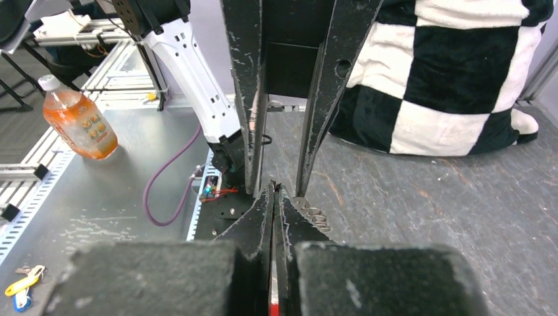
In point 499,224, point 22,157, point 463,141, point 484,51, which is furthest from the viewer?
point 22,157

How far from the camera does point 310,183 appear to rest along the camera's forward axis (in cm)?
60.5

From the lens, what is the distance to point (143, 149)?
0.69m

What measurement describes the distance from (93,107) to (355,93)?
22.46 inches

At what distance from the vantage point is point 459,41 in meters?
0.46

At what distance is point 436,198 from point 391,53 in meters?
0.30

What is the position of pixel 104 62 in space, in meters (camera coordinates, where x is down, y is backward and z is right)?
(-0.339, -0.987, -0.606)

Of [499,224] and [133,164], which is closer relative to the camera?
[499,224]

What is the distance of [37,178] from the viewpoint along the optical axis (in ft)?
2.10

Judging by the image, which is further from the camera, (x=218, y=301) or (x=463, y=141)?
(x=463, y=141)

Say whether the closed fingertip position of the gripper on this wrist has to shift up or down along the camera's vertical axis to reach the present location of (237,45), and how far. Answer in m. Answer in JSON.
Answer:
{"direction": "up", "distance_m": 0.074}

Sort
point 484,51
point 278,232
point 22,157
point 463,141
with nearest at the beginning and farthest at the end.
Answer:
point 278,232 < point 484,51 < point 463,141 < point 22,157

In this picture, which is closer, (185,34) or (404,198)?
(185,34)

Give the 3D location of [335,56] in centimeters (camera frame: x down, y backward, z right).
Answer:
(-5.2, -14.4, 2.9)

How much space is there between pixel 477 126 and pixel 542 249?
23.7 centimetres

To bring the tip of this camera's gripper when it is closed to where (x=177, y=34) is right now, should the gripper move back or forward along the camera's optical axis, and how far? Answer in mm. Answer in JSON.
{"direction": "forward", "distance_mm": 270}

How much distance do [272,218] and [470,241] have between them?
544 millimetres

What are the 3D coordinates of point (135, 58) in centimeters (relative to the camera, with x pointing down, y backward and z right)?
(-34.9, -98.6, -49.7)

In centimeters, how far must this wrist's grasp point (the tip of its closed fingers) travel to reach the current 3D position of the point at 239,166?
36.4

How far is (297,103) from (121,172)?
47.9 centimetres

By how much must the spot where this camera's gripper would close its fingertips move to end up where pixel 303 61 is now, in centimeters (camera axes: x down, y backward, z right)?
(-7.7, -2.5, 1.7)

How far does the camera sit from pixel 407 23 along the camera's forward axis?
48.5 centimetres

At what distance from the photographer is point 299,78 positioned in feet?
0.62

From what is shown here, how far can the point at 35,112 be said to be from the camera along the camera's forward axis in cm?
208.7

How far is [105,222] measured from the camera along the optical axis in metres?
0.56

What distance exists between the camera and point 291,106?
797 millimetres

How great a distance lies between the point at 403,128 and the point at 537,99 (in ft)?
1.56
